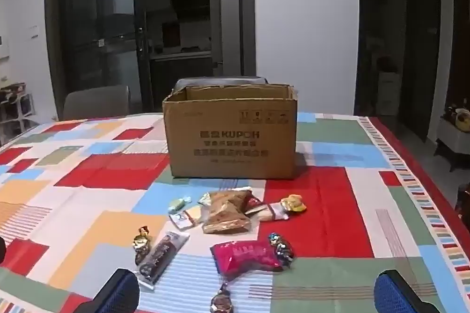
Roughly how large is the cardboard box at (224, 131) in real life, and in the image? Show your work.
Real size ≈ 23.0 cm
Endpoints: (165, 131), (296, 131)
Apparent size = 296 - 165 = 131 px
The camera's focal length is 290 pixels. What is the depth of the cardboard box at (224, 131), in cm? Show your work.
Depth = focal length * real size / apparent size = 290 * 23.0 / 131 = 50.9 cm
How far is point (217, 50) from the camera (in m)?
1.799
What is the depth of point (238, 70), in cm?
172.6
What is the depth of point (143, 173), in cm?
56.9
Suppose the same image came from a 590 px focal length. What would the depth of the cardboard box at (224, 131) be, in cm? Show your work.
Depth = focal length * real size / apparent size = 590 * 23.0 / 131 = 103.6 cm
